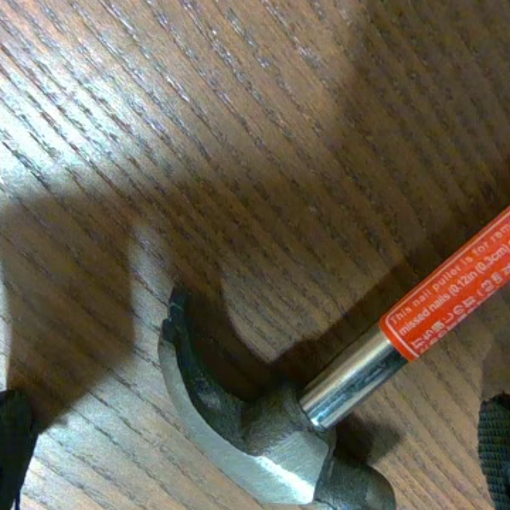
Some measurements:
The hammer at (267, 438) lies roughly 0.9 cm from the fingertips.
